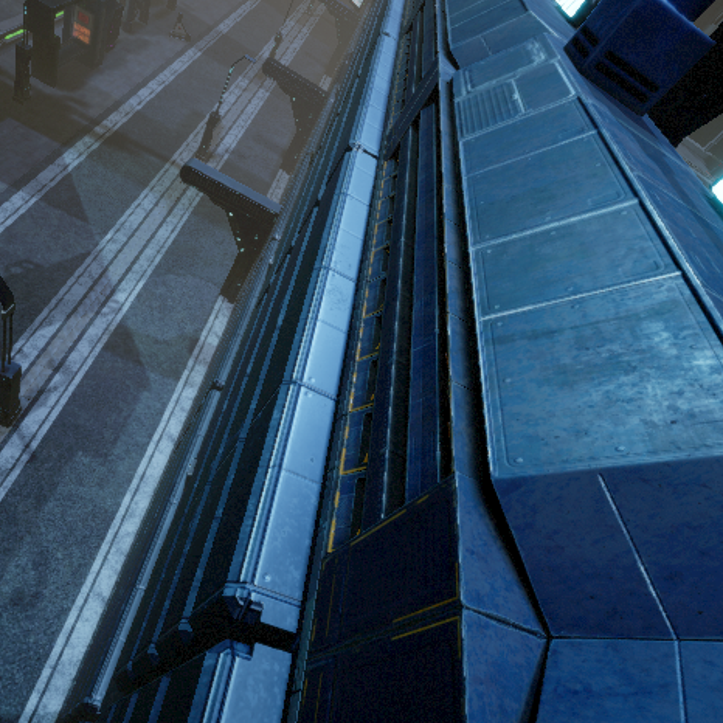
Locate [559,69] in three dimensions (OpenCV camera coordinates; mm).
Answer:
(1655, -2492, 4421)

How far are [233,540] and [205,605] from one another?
0.40 metres

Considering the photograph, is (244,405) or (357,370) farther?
(244,405)

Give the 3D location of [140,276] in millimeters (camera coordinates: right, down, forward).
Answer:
(-8754, -3327, 18739)

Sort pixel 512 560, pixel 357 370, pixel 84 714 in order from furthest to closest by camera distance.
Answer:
pixel 84 714, pixel 357 370, pixel 512 560

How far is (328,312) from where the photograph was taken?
171 inches

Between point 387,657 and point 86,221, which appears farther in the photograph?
point 86,221

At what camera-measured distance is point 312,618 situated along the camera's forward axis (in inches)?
101

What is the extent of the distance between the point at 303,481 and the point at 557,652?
72.0 inches

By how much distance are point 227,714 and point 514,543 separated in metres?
1.57

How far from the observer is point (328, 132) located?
40.2 ft

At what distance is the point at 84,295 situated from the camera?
16931 mm

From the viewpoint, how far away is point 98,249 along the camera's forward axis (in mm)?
18438

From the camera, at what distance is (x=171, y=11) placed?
33832 mm

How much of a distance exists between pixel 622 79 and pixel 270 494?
15.2ft

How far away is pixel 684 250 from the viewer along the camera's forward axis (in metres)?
2.49

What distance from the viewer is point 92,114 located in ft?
75.3

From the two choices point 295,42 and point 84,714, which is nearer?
point 84,714

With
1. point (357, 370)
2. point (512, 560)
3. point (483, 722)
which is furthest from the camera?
point (357, 370)

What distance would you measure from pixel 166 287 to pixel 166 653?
1764cm

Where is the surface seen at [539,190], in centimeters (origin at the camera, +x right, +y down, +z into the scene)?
(109, -108, 324)

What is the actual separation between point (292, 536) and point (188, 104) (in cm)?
3111

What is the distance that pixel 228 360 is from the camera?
11112 mm
